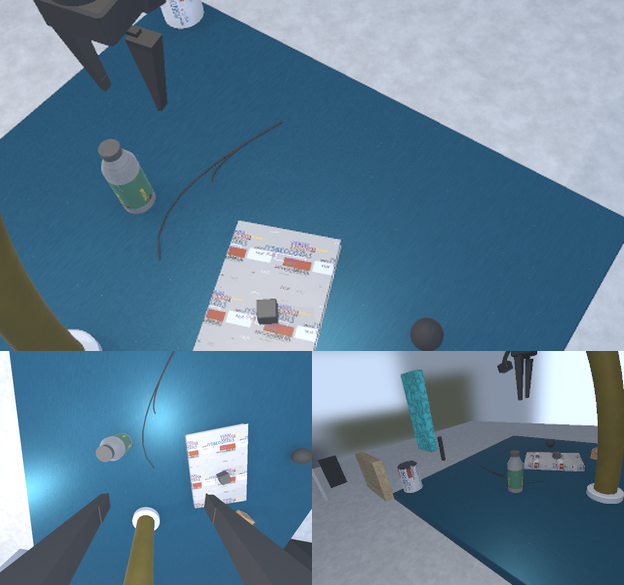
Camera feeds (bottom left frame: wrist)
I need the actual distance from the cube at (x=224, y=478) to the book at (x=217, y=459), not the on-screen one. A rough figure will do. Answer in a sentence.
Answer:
In the real scene, the cube at (x=224, y=478) and the book at (x=217, y=459) are separated by 5 cm, point to point.
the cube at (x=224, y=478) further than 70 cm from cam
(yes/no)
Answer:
no
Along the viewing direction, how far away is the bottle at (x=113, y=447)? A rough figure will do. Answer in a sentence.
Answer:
From the viewpoint of this photo, the bottle at (x=113, y=447) is 26 cm away.
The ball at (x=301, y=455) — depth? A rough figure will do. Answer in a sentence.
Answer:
The distance between the lens and the ball at (x=301, y=455) is 34 cm.
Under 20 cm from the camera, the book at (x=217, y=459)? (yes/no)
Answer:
no
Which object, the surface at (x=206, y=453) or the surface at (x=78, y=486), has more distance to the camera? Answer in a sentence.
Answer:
Measured from the camera, the farther of the surface at (x=206, y=453) and the surface at (x=78, y=486) is the surface at (x=78, y=486).
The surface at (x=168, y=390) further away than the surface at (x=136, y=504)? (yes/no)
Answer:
no
